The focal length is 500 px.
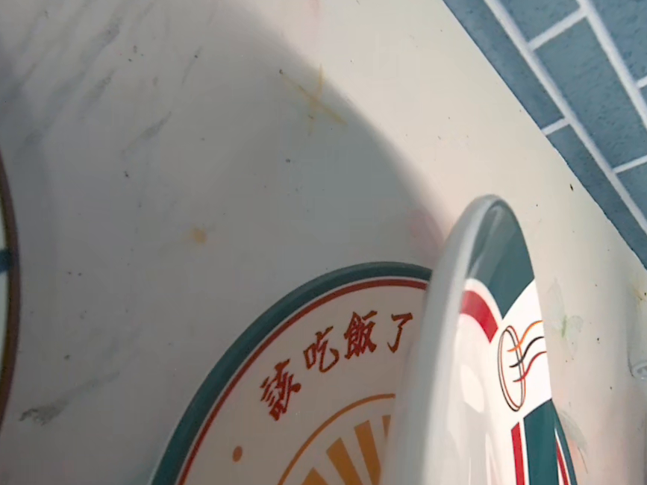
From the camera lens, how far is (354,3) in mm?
239

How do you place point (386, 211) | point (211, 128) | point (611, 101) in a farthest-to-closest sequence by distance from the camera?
point (611, 101), point (386, 211), point (211, 128)

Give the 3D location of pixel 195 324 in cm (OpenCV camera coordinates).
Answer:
(-3.5, 2.3, 14.8)

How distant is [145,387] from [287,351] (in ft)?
0.12

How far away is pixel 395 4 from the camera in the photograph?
10.23 inches

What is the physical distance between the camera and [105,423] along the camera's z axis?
0.412ft

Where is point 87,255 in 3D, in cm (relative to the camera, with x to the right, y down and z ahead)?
(-5.7, 0.5, 13.8)

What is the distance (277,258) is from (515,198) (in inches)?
6.84

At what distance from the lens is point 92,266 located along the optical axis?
13.8 cm

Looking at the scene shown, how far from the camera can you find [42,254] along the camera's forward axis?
5.21 inches

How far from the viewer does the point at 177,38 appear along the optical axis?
0.18m

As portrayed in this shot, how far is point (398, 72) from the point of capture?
0.809 feet

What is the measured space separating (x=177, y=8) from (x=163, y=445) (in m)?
0.12

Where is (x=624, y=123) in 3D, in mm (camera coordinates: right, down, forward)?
(213, -77, 347)

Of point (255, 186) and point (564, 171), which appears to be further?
point (564, 171)

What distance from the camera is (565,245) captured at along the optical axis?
0.32m

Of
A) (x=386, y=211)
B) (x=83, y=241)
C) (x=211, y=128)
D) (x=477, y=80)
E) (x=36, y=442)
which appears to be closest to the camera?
(x=36, y=442)

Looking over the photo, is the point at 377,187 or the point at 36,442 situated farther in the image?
the point at 377,187

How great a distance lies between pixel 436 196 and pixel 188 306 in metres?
0.13

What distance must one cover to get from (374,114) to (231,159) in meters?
0.08

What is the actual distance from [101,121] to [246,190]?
0.04m

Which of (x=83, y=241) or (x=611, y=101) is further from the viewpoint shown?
(x=611, y=101)

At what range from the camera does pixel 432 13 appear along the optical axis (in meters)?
0.28
